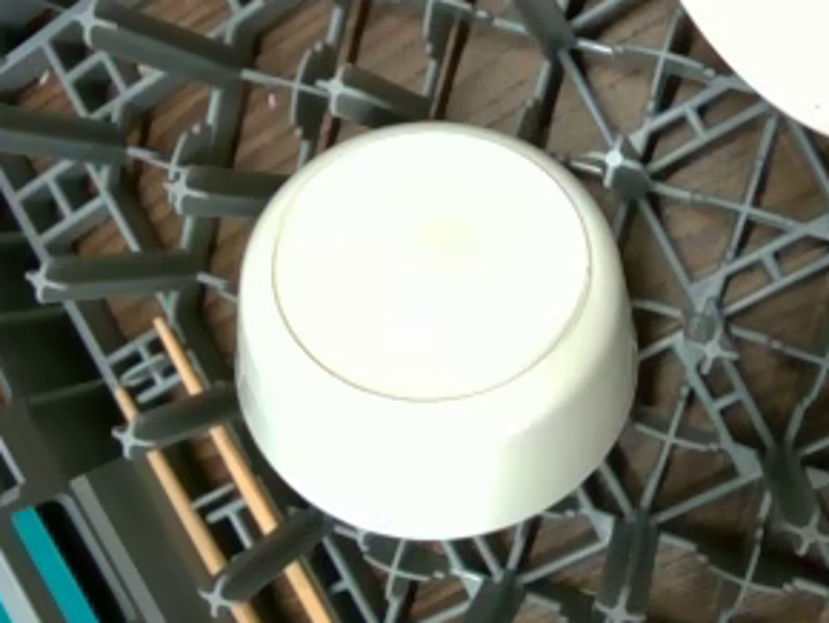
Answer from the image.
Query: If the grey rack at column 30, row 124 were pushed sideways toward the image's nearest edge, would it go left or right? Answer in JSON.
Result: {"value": "left"}
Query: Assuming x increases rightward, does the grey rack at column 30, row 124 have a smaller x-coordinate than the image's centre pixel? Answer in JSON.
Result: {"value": "yes"}
